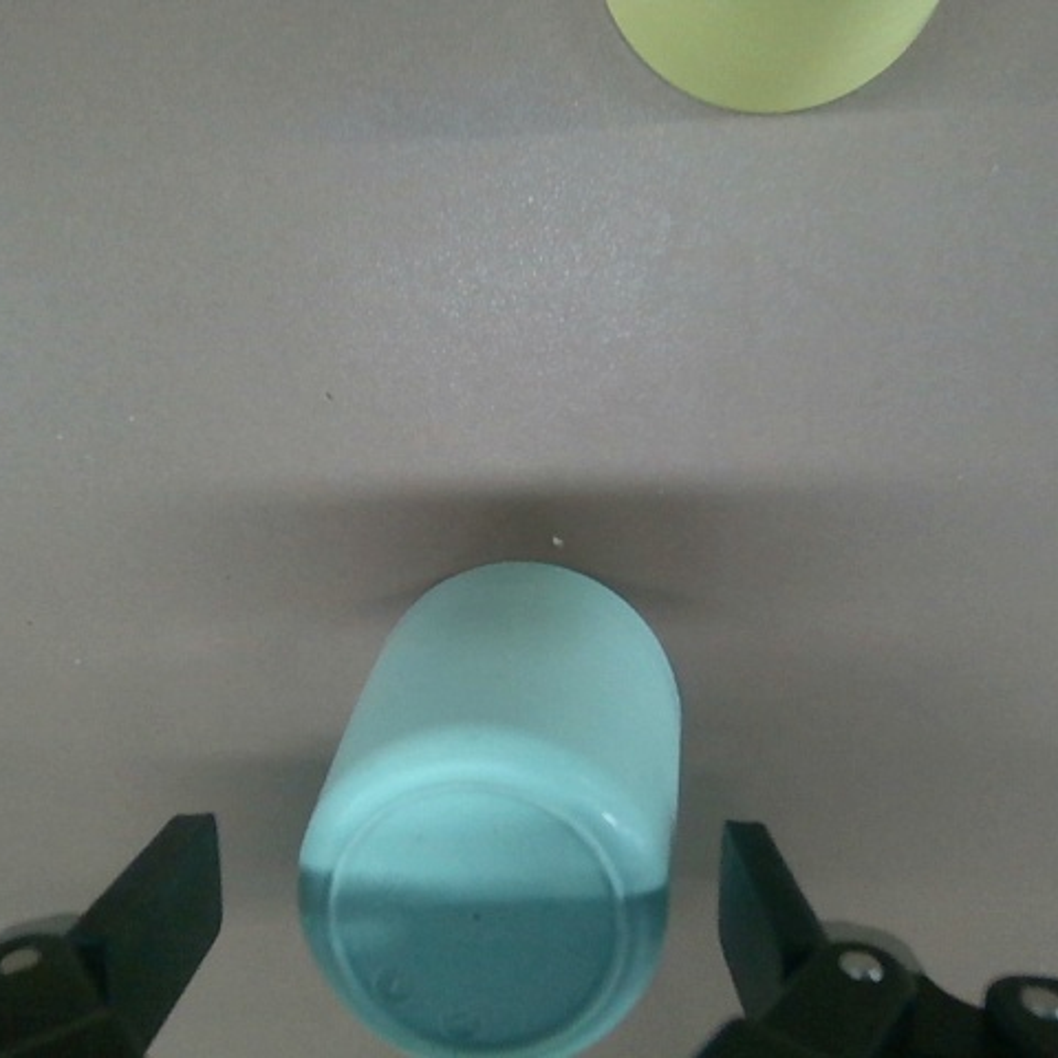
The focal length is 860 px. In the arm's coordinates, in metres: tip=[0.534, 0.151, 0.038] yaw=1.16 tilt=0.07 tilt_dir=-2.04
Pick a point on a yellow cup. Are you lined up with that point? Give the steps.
Yellow cup: at (761, 56)
Going straight down, the gripper lands at: (478, 842)
Error right in the image ≈ 0.055 m
Error up in the image ≈ 0.148 m
Image right, in the arm's axes = (cos(yaw), sin(yaw)) = (cos(1.16), sin(1.16)) = (0.399, 0.917)
Image up, in the arm's axes = (-sin(yaw), cos(yaw)) = (-0.917, 0.399)
Move = error right * image right + error up * image up = 0.055 * (0.399, 0.917) + 0.148 * (-0.917, 0.399) = (-0.114, 0.109) m
Goal = tip + move = (0.534, 0.151) + (-0.114, 0.109) = (0.420, 0.260) m
Length of the move = sqrt((-0.114)^2 + 0.109^2) = 0.158 m
Lined up (within 0.02 m)? 0.158 >= 0.02, so no
